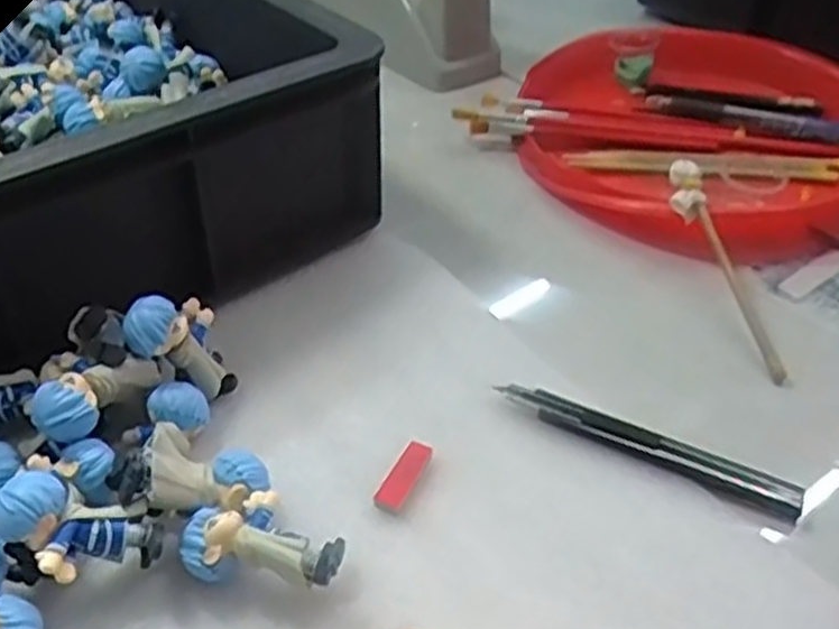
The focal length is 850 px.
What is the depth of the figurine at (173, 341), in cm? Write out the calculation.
Edge pixels: (124, 315), (237, 383)
True size: about 6.2 cm
Apparent size = sqrt((237 - 124)^2 + (383 - 315)^2) = 132 px
Depth = focal length * true size / apparent size = 850 * 6.2 / 132 = 39.9 cm
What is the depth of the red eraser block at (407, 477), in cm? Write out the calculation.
Edge pixels: (423, 442), (383, 510)
True size: about 3.5 cm
Apparent size = sqrt((423 - 383)^2 + (510 - 442)^2) = 79 px
Depth = focal length * true size / apparent size = 850 * 3.5 / 79 = 37.7 cm
